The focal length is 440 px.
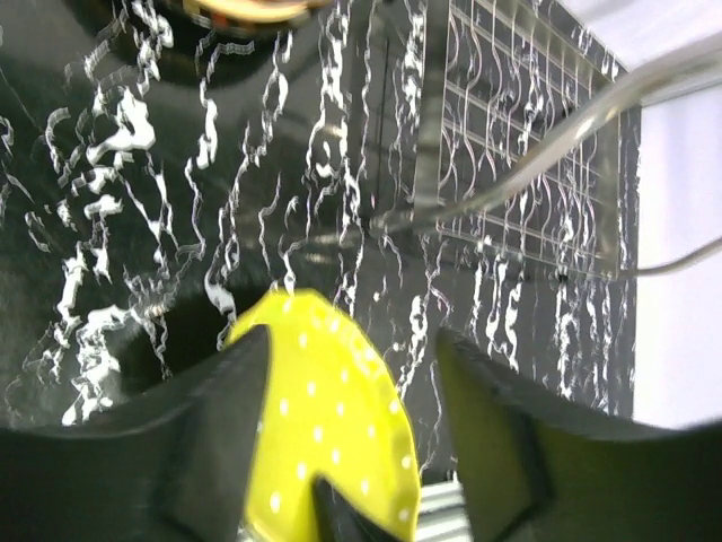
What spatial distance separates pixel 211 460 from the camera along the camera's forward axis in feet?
0.275

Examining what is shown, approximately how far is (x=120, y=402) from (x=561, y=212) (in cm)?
62.2

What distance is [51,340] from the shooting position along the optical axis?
0.280 metres

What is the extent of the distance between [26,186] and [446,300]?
1.292 feet

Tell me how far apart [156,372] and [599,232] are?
617 millimetres

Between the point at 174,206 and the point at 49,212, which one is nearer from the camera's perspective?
the point at 49,212

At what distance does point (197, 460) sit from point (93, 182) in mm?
285

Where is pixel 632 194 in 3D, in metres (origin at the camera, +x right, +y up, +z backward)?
(0.513, 0.153, -0.830)

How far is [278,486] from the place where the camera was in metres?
0.230

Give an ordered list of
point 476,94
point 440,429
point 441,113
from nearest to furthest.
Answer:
point 441,113 < point 440,429 < point 476,94

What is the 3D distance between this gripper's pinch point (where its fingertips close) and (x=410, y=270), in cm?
32.9

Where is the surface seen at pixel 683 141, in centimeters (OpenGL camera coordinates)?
(60.6, 25.2, -82.3)

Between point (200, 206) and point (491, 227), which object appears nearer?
point (200, 206)

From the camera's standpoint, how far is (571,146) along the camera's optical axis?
0.943 feet

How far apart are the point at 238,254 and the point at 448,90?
0.327 meters

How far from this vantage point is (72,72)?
0.291 meters

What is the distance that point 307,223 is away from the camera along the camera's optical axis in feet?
1.304

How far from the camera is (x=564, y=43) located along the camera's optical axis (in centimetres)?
57.3

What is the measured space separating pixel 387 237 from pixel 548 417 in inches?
15.29

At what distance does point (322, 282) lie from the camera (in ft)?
1.331

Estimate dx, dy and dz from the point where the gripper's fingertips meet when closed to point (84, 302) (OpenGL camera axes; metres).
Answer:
(-0.184, 0.001, -0.142)

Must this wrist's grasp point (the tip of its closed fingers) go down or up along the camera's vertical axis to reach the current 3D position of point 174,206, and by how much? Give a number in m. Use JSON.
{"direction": "up", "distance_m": 0.071}

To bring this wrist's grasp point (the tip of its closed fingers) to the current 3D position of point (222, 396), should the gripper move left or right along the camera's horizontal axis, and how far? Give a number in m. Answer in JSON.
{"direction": "left", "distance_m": 0.027}

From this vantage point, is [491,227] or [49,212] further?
[491,227]

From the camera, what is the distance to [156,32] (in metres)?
0.324

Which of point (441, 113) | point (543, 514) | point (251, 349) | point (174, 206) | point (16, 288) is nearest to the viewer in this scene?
point (543, 514)

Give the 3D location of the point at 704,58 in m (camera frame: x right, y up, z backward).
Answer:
(0.177, 0.112, -0.225)
